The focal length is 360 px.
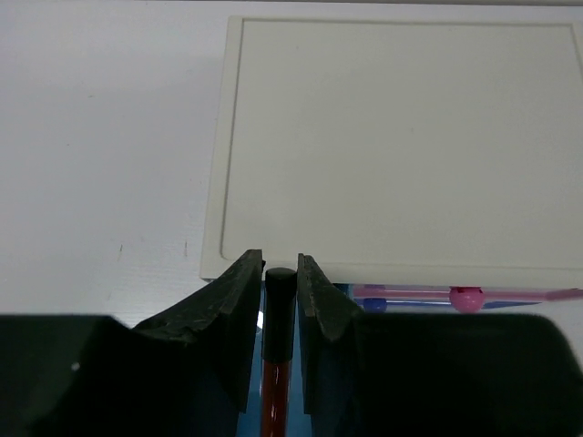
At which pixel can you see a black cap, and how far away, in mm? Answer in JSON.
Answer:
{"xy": [279, 306], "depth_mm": 139}

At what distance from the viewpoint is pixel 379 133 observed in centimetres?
20.5

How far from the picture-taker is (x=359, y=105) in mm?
211

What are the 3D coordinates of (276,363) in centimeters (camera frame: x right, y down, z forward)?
(-0.6, 5.9, 14.8)

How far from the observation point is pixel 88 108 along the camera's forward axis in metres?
0.40

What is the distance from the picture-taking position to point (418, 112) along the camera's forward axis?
20.9cm

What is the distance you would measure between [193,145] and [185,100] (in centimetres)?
5.9

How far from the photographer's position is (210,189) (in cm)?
19.6

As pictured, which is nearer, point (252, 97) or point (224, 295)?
point (224, 295)

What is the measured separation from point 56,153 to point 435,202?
0.39 metres

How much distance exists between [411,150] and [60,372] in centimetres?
19.7

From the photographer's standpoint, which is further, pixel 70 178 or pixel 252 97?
pixel 70 178

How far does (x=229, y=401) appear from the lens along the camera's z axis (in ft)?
0.34

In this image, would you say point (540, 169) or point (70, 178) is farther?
point (70, 178)

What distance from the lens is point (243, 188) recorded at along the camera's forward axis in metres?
0.20

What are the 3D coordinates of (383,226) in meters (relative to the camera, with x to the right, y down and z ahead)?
(0.048, 0.002, 0.188)

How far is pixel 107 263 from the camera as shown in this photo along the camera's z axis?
34.5 cm

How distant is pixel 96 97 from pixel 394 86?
0.35 m
